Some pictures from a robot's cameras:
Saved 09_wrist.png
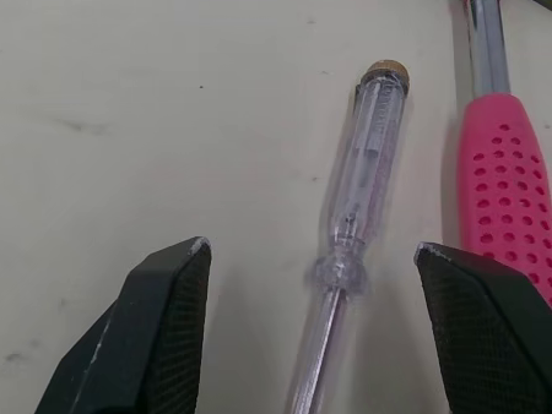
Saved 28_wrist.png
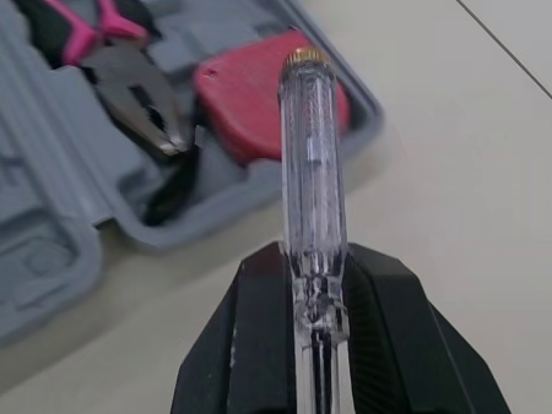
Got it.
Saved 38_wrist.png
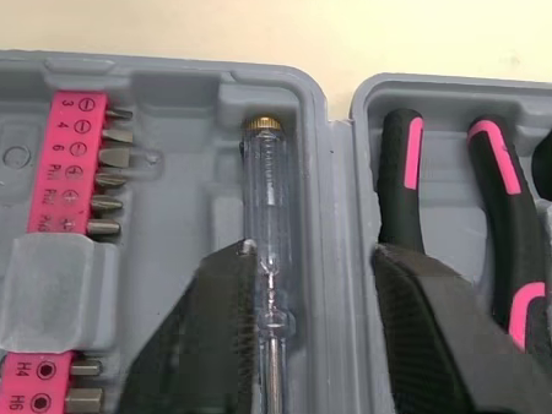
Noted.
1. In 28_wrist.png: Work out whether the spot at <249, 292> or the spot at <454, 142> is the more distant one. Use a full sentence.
Of the spot at <249, 292> and the spot at <454, 142>, the more distant from the viewpoint is the spot at <454, 142>.
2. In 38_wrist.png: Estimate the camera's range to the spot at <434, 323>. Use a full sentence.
The spot at <434, 323> sits 6.7 cm from the camera.
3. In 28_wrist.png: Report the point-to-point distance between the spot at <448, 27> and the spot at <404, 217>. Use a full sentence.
Taking depth into account, the spot at <448, 27> and the spot at <404, 217> are 12.5 cm apart.
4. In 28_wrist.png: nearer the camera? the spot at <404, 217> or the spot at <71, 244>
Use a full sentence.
Of the spot at <71, 244> and the spot at <404, 217>, the one nearer the lens is the spot at <71, 244>.
